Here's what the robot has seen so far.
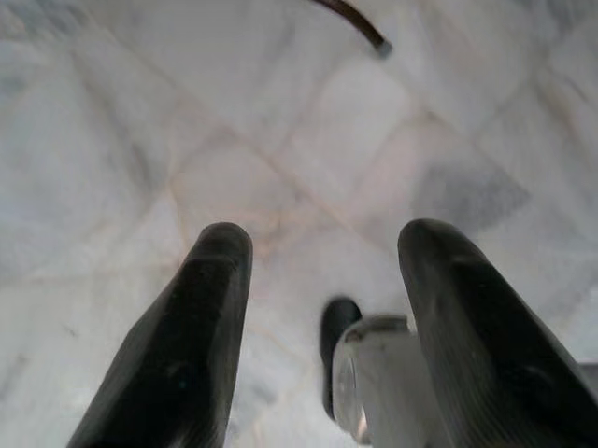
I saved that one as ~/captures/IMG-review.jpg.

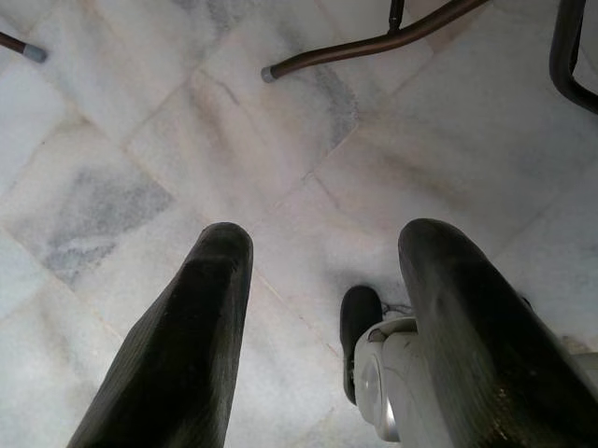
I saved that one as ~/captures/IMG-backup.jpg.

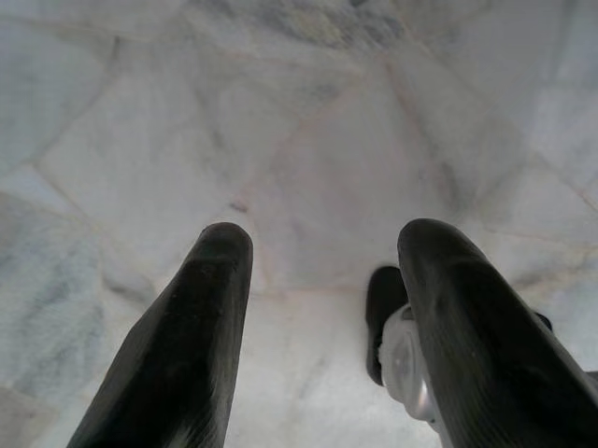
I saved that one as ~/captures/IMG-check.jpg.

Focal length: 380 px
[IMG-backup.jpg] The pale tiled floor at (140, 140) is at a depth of 25.6 inches.
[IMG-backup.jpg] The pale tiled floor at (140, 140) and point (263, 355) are 16.6 inches apart.
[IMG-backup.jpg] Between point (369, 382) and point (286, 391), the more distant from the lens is point (286, 391).
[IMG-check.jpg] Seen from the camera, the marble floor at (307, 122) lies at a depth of 24.6 inches.
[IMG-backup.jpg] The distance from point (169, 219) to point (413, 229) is 23.5 inches.
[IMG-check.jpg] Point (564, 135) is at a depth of 24.5 inches.
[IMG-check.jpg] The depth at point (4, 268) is 24.8 inches.
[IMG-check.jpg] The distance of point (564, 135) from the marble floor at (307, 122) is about 16.8 inches.
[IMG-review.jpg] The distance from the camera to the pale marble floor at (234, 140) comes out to 24.5 inches.
